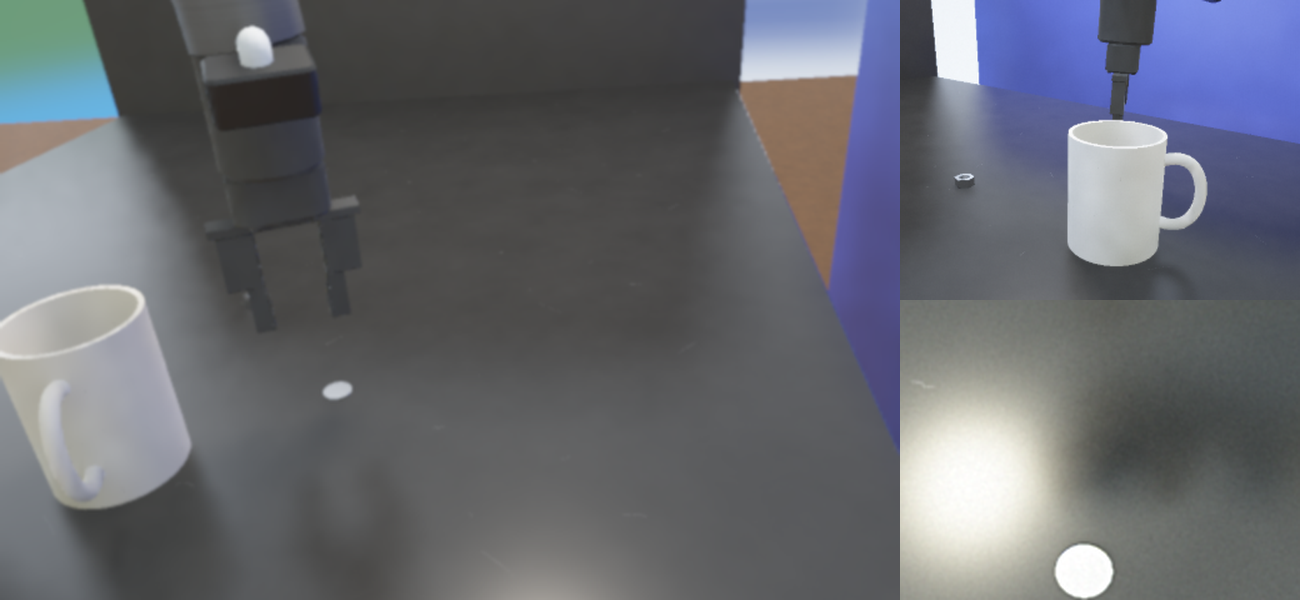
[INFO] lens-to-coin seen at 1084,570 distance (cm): 22.3
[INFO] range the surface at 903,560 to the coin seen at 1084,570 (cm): 6.4
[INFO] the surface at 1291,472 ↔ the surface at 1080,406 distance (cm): 7.6
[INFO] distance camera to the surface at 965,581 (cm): 22.7
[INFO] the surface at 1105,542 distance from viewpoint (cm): 22.3
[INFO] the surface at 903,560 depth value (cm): 22.6
